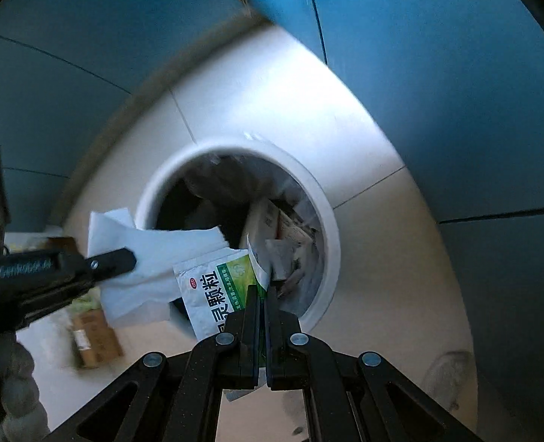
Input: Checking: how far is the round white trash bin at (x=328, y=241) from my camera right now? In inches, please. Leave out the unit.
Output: 6.5
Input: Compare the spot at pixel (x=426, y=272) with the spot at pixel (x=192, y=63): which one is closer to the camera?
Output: spot at pixel (x=426, y=272)
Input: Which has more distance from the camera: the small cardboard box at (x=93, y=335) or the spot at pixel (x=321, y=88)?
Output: small cardboard box at (x=93, y=335)
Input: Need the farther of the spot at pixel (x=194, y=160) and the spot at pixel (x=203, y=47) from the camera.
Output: spot at pixel (x=203, y=47)
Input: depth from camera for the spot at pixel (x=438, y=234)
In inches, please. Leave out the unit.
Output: 13.3
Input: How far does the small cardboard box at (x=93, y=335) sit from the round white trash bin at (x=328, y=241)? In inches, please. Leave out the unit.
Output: 32.7
